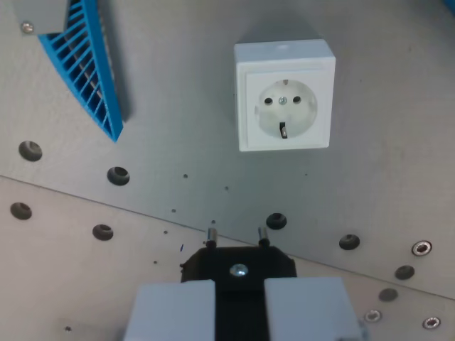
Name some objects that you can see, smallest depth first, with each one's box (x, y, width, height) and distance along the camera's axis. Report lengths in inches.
- metal screw: [21, 21, 13, 13]; 10.3 in
- white power socket: [235, 39, 101, 112]; 11.2 in
- blue plastic part: [39, 0, 84, 141]; 11.2 in
- metal screw: [412, 241, 20, 15]; 15.4 in
- metal screw: [364, 310, 18, 13]; 17.0 in
- metal screw: [422, 317, 19, 13]; 17.2 in

